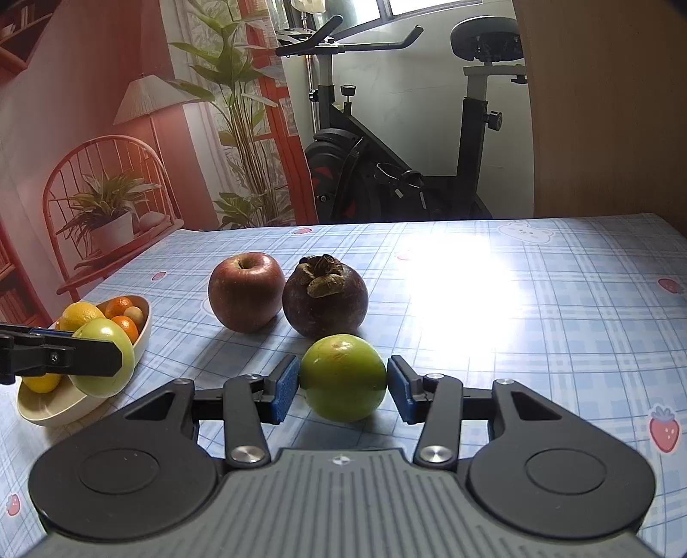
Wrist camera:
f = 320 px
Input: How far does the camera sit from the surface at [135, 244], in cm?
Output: 82.3
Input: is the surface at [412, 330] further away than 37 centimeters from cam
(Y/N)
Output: N
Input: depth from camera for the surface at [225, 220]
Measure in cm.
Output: 101.0
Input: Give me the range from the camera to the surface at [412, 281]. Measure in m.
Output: 0.278
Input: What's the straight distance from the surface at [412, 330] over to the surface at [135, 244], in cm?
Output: 90.9
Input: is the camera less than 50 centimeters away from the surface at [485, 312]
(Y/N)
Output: Y
